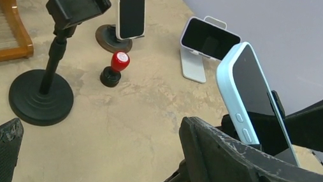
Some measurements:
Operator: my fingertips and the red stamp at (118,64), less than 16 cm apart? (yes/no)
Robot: no
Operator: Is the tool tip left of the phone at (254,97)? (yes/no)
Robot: yes
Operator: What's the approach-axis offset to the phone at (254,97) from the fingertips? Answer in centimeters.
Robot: around 4.8 cm
